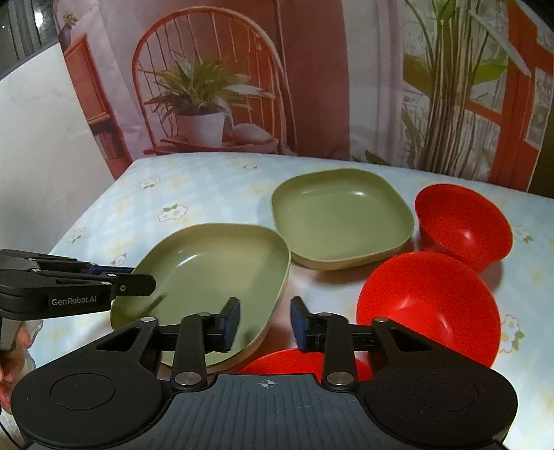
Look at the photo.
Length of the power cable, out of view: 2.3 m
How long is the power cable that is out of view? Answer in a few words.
2.3 m long
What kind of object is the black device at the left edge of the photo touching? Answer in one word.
Bowl
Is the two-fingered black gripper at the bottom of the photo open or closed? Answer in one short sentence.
The gripper is open.
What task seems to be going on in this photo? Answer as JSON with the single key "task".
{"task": "picking up or arranging bowls on a table"}
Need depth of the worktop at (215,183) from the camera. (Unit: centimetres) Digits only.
39.6
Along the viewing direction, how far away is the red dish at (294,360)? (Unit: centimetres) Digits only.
13.8
